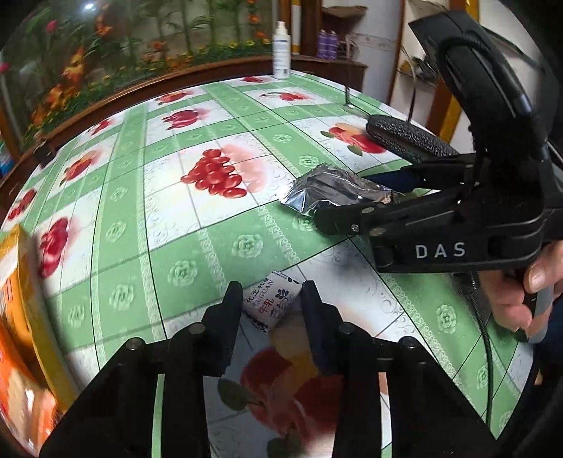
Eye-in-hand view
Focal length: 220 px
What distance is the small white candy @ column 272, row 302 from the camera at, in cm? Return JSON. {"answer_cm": 10.9}
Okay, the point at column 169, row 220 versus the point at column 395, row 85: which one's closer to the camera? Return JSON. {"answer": "point at column 169, row 220"}
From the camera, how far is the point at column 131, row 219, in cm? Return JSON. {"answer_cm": 16.8}
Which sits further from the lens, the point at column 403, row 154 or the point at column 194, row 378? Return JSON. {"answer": "point at column 403, row 154"}
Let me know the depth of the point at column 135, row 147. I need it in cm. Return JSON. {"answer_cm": 25.7}
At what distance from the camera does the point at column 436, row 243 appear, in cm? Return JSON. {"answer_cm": 6.2}
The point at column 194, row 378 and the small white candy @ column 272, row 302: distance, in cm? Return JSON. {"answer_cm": 6.2}
